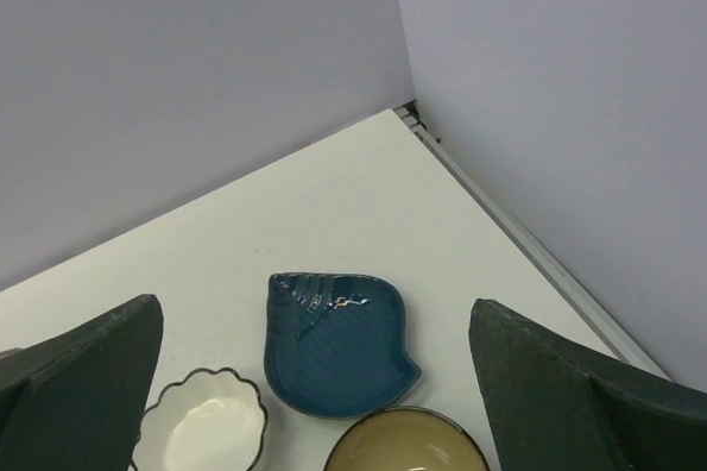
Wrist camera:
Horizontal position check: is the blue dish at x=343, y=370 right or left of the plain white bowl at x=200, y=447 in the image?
Right.

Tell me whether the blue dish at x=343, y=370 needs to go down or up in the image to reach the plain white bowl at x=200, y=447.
Down.

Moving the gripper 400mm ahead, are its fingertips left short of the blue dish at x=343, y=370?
No.

